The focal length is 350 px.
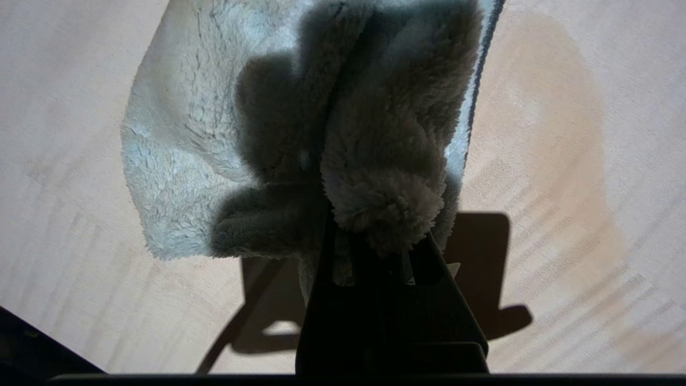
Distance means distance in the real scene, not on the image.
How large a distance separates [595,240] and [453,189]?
6.2 cm

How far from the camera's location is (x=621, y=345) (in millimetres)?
147

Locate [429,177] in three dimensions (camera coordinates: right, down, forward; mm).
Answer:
(24, -5, 97)

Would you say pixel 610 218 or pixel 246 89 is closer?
pixel 246 89

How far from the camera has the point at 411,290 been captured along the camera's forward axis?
81mm

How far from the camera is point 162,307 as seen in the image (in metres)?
0.157

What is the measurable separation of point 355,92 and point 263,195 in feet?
0.161

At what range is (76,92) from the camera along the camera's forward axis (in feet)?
0.440

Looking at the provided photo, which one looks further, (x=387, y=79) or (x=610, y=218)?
(x=610, y=218)

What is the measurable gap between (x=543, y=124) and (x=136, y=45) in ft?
0.505

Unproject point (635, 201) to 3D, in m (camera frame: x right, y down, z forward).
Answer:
(0.115, 0.003, 0.134)

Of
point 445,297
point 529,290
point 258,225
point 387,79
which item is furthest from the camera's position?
point 529,290

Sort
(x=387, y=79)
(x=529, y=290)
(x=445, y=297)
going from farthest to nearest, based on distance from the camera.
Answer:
(x=529, y=290)
(x=387, y=79)
(x=445, y=297)

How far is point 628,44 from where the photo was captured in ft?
0.399

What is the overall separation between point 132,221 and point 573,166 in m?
0.180

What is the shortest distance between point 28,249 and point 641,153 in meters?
0.262

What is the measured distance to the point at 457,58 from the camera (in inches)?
3.90

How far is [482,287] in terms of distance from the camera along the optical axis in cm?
15.2

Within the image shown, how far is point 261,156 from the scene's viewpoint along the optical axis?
4.56 inches

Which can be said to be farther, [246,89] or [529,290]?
[529,290]

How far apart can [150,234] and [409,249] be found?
9.6cm

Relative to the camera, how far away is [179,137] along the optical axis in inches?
4.66

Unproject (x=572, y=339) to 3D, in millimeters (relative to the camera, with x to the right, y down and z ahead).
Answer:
(101, 64, 150)
